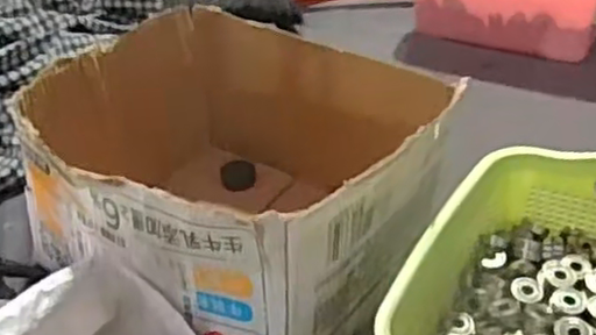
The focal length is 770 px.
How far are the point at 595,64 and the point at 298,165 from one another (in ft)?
1.45

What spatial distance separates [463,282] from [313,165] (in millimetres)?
214

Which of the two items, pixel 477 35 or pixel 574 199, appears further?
pixel 477 35

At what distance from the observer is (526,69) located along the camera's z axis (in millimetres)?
957

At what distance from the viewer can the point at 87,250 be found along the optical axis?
54.7 centimetres

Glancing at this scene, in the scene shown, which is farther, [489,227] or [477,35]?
[477,35]

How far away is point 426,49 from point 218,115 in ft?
1.03

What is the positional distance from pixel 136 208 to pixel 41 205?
0.445 ft

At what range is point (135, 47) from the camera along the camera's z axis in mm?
689

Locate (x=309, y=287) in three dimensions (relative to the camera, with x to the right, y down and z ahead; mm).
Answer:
(7, 75, 486)

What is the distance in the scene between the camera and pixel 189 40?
73.1 centimetres

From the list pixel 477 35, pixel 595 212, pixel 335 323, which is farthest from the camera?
pixel 477 35

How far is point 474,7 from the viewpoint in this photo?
3.189 feet

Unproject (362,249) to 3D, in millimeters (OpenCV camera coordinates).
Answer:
(44, 56, 532)

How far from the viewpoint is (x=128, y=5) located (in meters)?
0.99

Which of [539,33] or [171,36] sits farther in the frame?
[539,33]

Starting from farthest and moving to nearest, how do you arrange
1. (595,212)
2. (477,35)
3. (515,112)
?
1. (477,35)
2. (515,112)
3. (595,212)

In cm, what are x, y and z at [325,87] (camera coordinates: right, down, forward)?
(2.4, -7.2, 68.9)

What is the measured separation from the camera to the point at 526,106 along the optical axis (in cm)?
88.6

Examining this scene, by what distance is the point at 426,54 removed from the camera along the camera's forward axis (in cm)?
95.6

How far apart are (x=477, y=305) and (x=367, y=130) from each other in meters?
0.19

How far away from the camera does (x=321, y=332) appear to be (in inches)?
20.97
